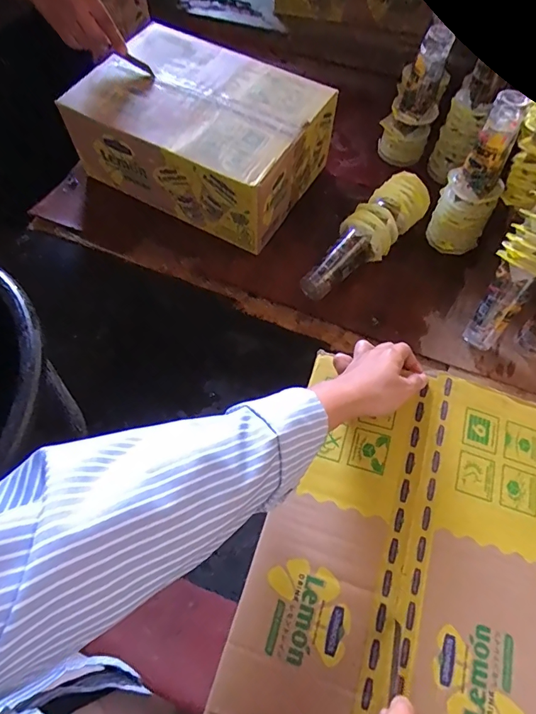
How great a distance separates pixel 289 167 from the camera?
632 mm

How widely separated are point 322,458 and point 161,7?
3.444 ft

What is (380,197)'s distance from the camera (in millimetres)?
667

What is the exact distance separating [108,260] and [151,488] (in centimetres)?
50.1

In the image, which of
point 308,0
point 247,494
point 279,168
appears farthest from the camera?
point 308,0

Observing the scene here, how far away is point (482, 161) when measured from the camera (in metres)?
0.573

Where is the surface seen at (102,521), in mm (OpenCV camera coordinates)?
(-79, 79, 210)

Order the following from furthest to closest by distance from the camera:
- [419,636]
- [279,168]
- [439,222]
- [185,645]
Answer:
[439,222] → [279,168] → [185,645] → [419,636]

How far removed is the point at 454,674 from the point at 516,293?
419 millimetres

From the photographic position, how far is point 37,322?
14.07 inches

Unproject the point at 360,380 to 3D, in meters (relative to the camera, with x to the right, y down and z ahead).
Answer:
(0.078, 0.020, 0.367)

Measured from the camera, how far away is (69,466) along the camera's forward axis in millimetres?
229

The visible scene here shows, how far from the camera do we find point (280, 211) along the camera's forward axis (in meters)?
0.687

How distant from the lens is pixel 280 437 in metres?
0.296

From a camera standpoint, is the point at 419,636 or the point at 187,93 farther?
the point at 187,93

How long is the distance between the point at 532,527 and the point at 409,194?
18.96 inches

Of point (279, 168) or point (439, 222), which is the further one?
point (439, 222)

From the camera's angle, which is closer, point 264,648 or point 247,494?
point 247,494

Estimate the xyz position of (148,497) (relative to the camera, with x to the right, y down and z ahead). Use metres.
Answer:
(-0.063, 0.074, 0.230)

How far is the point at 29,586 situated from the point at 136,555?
50 millimetres

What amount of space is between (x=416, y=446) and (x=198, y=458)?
23.0 centimetres

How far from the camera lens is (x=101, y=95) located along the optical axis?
2.148ft

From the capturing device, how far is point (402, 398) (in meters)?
0.378
